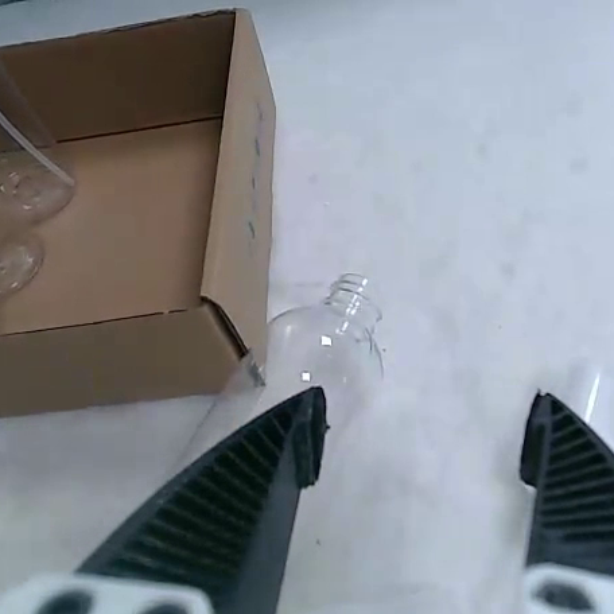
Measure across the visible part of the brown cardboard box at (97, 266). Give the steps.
Real span ≈ 14.9 cm
Endpoints: (97, 32), (97, 404)
Apparent span = 404 − 32 = 372 px
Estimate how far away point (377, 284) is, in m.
0.23
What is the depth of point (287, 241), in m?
0.25
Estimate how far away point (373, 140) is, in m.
0.28
